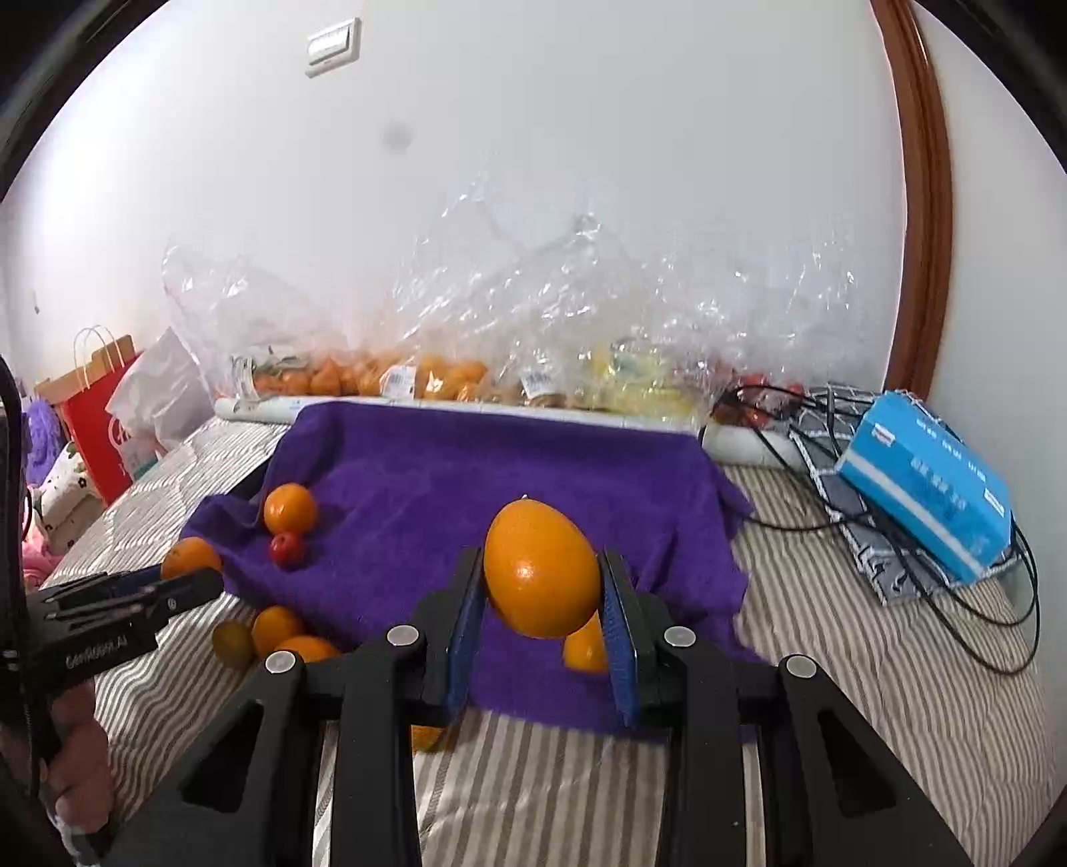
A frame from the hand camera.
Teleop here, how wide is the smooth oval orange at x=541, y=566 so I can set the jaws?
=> ~0.03 metres
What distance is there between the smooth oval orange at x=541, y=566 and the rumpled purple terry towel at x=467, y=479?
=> ~0.22 metres
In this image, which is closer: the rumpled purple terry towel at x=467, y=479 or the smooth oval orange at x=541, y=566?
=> the smooth oval orange
